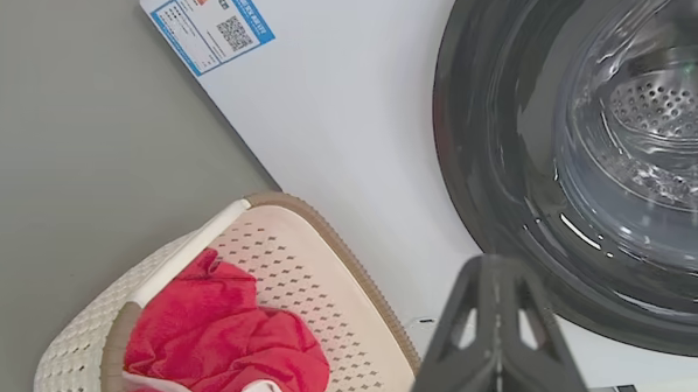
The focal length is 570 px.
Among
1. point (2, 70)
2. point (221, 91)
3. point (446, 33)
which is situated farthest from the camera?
point (221, 91)

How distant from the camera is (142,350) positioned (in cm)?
50.1

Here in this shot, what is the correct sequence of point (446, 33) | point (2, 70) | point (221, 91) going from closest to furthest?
point (446, 33), point (2, 70), point (221, 91)

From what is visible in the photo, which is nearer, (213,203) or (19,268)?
(19,268)

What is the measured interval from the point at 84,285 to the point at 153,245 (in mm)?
69

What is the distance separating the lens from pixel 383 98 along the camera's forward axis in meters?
0.54

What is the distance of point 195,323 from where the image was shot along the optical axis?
54.8 centimetres

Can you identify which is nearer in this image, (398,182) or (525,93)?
(525,93)

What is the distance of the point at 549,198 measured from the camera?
0.51 m

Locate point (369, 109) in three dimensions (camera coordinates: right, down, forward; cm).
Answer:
(1.9, -8.3, 55.1)

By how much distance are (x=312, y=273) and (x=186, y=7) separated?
0.27m

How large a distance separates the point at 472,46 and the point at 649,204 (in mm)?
242

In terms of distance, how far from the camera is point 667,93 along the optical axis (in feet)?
1.45

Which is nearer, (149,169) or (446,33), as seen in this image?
(446,33)

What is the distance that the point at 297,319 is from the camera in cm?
59.1

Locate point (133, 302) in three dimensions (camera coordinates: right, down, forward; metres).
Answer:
(-0.130, 0.066, 0.400)

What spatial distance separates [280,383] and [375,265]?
214 millimetres

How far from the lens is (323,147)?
608 mm

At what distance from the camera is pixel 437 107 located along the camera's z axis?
488mm

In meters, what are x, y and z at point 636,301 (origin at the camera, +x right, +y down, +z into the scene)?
(0.288, 0.110, 0.533)

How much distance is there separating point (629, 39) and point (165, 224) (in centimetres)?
45.4

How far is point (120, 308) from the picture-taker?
0.40 m

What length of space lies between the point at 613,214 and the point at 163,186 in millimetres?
435
